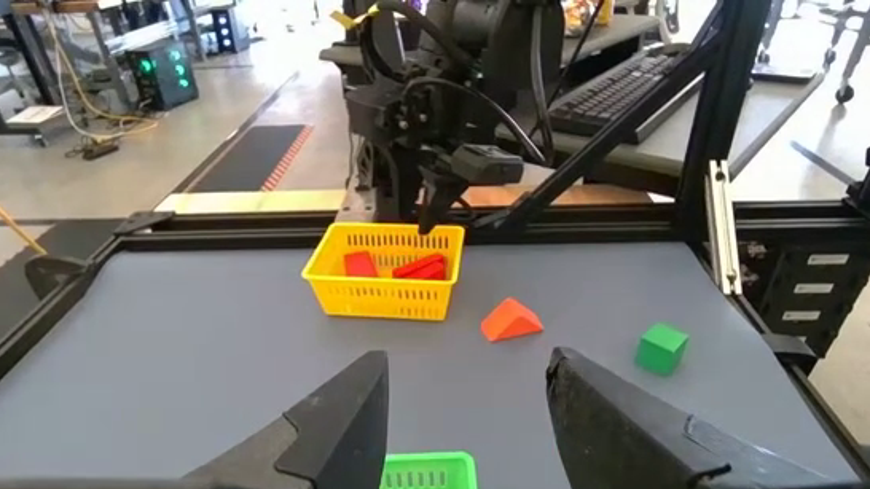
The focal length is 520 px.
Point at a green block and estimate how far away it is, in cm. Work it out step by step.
Pixel: (662, 346)
Edges: (652, 373), (668, 325)
Size in pixels = sqrt((668 - 652)^2 + (373 - 325)^2) = 51 px
Real size: about 4.6 cm
Distance = focal length * real size / size in pixels = 520 * 4.6 / 51 = 46.9 cm
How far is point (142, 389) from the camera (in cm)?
46.7
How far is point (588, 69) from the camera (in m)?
1.021
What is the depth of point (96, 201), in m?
2.796
